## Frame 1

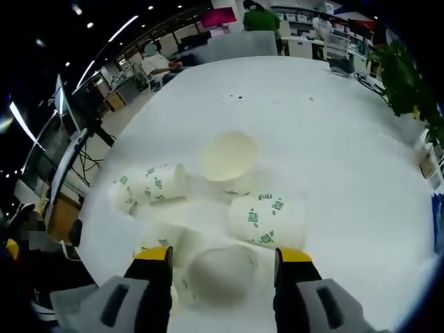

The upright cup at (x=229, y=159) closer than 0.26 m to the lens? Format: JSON {"value": true}
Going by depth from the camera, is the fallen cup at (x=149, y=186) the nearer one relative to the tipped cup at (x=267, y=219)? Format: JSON {"value": false}
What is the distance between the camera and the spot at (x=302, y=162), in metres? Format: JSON {"value_m": 0.223}
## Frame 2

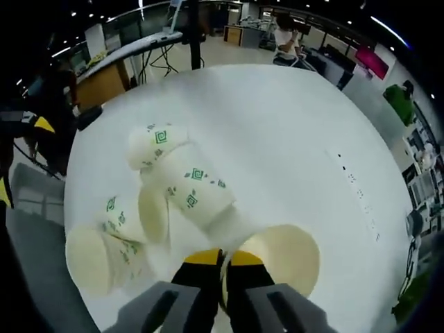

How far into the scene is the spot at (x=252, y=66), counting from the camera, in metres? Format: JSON {"value_m": 0.452}
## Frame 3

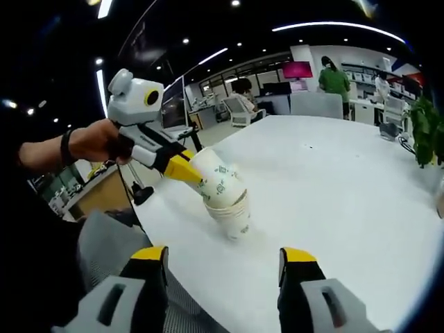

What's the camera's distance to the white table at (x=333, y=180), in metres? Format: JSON {"value_m": 0.319}
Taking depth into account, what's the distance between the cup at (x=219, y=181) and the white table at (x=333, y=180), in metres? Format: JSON {"value_m": 0.331}
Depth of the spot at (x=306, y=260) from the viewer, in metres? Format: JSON {"value_m": 0.078}
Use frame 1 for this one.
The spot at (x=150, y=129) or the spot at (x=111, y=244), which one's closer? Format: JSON {"value": "spot at (x=111, y=244)"}
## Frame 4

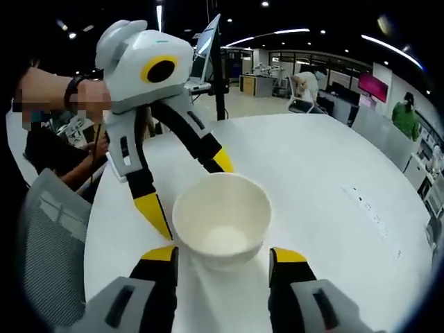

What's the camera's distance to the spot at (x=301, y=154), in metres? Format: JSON {"value_m": 0.367}
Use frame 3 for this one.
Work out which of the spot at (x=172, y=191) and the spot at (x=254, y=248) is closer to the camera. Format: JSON {"value": "spot at (x=254, y=248)"}
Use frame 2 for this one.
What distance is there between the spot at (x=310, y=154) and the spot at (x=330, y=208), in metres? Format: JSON {"value_m": 0.117}
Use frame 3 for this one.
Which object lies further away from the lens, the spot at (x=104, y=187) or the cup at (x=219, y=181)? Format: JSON {"value": "spot at (x=104, y=187)"}
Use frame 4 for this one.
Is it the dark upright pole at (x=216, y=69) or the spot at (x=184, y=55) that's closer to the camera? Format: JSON {"value": "spot at (x=184, y=55)"}
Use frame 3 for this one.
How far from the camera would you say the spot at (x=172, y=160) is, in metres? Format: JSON {"value_m": 0.175}
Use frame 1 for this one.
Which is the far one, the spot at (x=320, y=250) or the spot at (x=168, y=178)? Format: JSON {"value": "spot at (x=168, y=178)"}
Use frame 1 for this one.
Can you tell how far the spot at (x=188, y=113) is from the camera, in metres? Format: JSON {"value_m": 0.404}
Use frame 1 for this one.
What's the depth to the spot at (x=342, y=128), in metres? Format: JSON {"value_m": 0.235}
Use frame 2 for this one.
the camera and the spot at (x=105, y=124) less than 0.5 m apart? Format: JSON {"value": true}
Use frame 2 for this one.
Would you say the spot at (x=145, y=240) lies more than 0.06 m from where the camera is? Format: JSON {"value": true}
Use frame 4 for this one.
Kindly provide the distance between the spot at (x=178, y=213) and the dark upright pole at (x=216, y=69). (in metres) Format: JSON {"value_m": 0.536}
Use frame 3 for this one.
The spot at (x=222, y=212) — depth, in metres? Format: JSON {"value_m": 0.217}
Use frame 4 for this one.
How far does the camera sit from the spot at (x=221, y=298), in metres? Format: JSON {"value_m": 0.138}
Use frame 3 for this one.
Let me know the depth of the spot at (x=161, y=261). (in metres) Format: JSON {"value_m": 0.079}
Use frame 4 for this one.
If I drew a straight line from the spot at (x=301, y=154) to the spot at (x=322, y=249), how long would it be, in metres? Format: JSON {"value_m": 0.274}
